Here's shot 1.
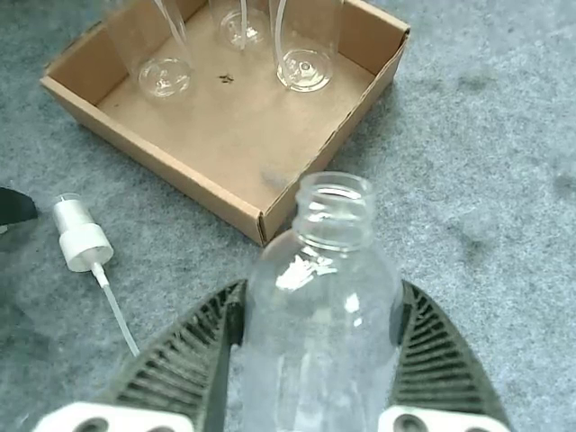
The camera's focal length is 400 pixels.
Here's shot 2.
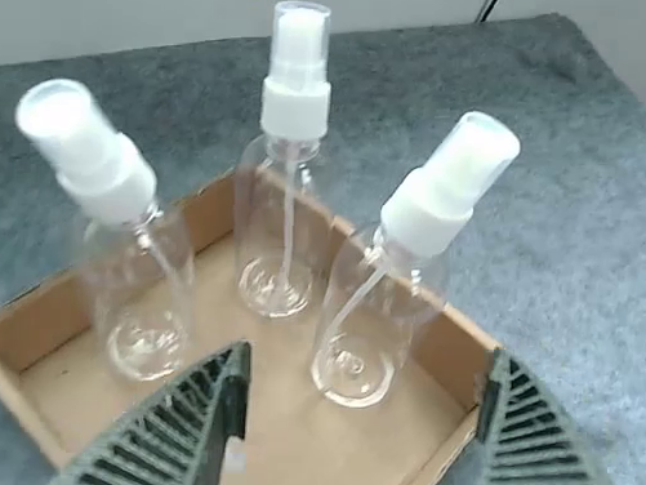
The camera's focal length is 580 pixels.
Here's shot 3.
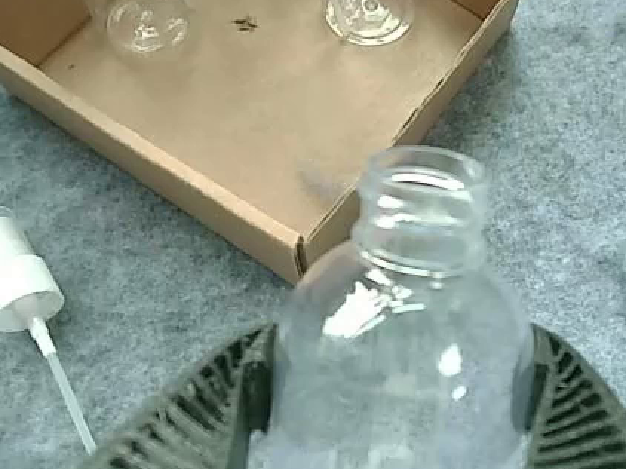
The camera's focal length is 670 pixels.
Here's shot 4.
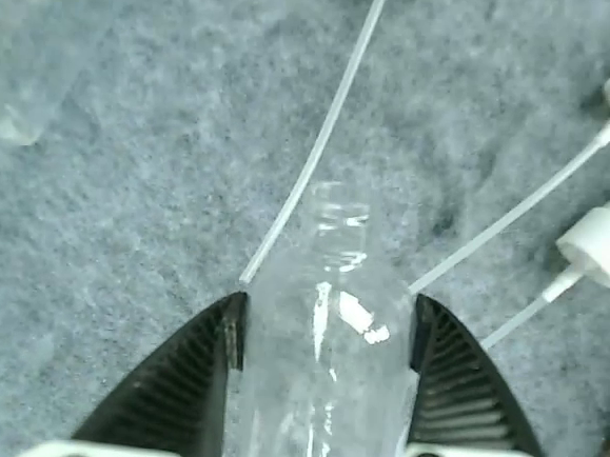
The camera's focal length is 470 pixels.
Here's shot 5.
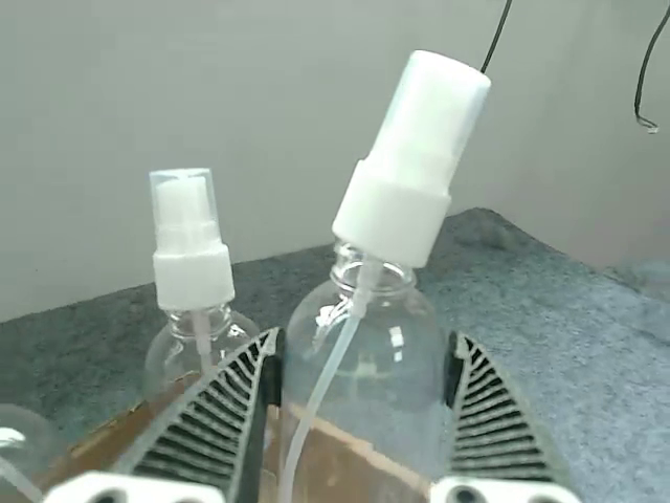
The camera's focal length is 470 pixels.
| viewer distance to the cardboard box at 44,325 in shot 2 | 0.237m |
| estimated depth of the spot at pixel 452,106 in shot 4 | 0.154m |
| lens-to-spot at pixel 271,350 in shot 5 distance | 0.111m |
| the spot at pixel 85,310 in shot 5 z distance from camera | 0.339m |
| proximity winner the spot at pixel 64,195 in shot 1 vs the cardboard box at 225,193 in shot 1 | the cardboard box at 225,193 in shot 1 |
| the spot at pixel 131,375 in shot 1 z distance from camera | 0.083m |
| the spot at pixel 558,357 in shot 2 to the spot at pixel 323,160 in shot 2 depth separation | 0.071m |
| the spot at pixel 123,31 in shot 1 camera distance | 0.253m |
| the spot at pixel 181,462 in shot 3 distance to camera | 0.090m |
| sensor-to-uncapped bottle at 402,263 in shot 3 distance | 0.108m |
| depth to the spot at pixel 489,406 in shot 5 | 0.095m |
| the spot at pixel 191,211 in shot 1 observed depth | 0.238m |
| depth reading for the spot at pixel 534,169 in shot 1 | 0.246m |
